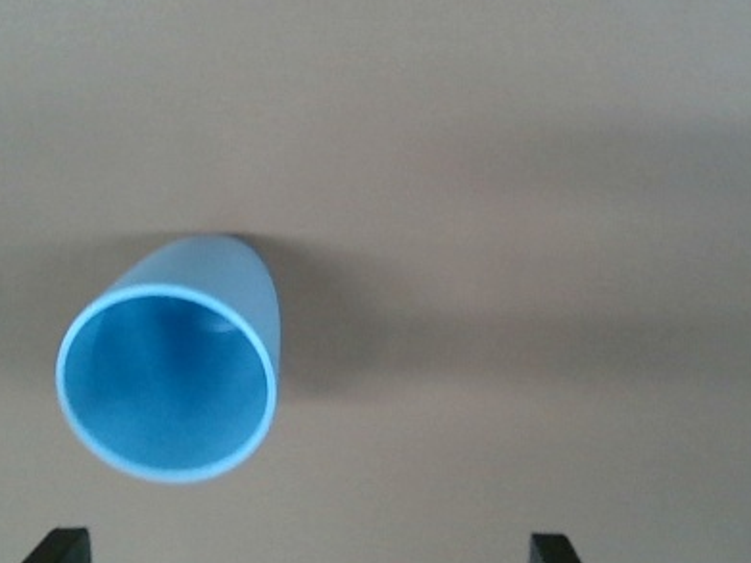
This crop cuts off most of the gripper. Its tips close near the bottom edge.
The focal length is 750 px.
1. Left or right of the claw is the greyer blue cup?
left
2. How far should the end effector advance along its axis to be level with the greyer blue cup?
165 millimetres
